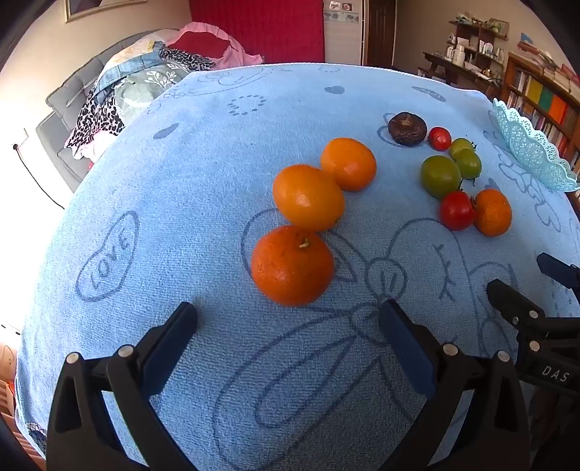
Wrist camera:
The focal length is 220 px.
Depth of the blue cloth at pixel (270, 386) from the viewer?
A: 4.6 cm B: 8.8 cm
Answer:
B
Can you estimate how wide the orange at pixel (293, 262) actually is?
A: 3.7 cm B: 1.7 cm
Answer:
A
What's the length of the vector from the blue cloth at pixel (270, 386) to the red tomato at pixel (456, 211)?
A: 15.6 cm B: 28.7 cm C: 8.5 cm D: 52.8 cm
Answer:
A
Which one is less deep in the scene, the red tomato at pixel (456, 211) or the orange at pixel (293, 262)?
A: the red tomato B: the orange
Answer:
B
